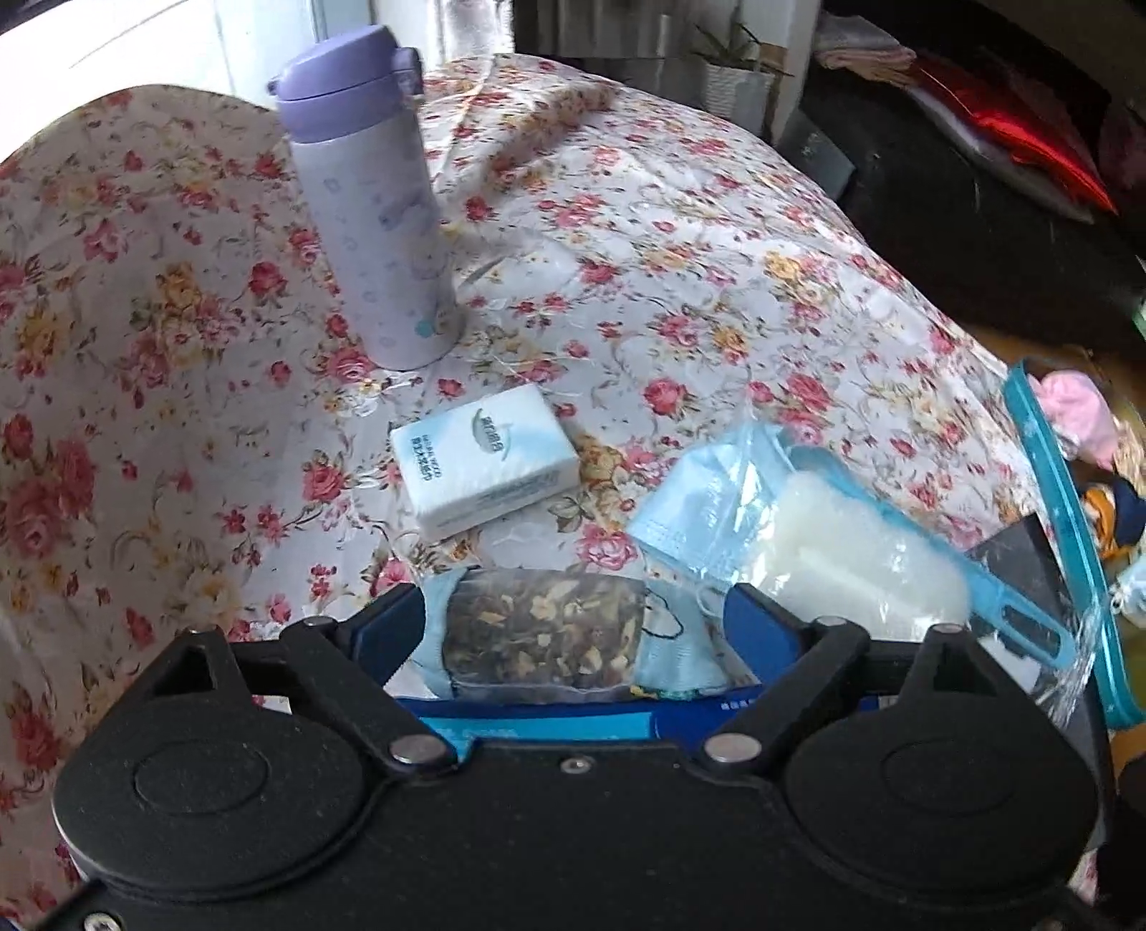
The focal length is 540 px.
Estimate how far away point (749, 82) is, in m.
0.735
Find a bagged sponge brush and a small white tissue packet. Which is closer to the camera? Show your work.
Bagged sponge brush: at (860, 566), depth: about 15.7 cm
Small white tissue packet: at (484, 458), depth: about 21.5 cm
Compare the depths: 15.7 < 21.5
Closer: bagged sponge brush
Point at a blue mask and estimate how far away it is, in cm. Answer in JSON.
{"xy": [702, 504], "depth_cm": 20.4}
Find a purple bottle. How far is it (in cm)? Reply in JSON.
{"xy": [366, 208], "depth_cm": 20.2}
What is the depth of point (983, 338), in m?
0.898
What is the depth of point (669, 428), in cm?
26.1
